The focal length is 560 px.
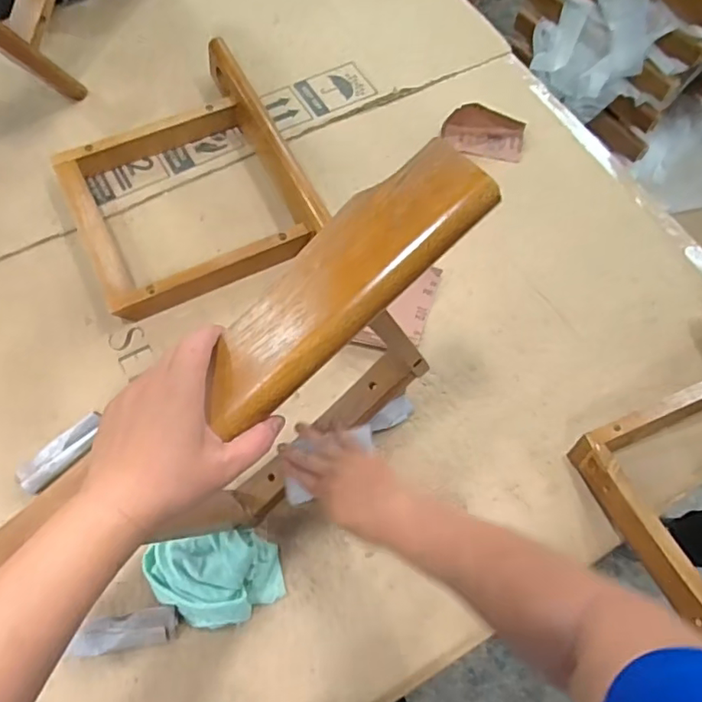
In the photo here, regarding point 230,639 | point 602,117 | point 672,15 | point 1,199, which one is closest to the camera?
point 230,639

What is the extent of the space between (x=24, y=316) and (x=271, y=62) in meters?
0.586

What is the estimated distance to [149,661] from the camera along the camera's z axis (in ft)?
2.013

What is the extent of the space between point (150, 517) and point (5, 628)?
8.3 cm

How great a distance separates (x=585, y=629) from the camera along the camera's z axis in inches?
13.34

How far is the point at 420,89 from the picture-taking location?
0.979 meters

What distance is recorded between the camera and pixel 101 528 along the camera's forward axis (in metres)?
0.313

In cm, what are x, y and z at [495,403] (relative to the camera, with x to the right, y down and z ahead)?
(19.5, 7.0, 75.6)

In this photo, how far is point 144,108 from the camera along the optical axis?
36.97 inches

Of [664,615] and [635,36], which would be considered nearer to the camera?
[664,615]

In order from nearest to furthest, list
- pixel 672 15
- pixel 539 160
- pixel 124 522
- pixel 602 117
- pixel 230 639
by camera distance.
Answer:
pixel 124 522
pixel 230 639
pixel 539 160
pixel 672 15
pixel 602 117

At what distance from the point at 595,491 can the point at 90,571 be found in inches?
22.96

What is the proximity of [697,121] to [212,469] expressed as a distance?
1.857 m

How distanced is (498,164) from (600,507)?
0.578m

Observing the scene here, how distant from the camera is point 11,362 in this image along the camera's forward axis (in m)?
0.730

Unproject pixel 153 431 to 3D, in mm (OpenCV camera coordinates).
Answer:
(-118, 48, 337)

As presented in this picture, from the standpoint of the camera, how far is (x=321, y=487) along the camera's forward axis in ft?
1.975

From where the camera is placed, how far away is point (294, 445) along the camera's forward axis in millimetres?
639

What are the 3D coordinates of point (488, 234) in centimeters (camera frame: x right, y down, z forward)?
(20.8, -17.7, 85.1)

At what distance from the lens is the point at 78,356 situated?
0.739m

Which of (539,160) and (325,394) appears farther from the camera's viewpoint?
(539,160)

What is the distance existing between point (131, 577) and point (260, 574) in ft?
0.493

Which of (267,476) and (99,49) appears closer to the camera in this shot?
(267,476)
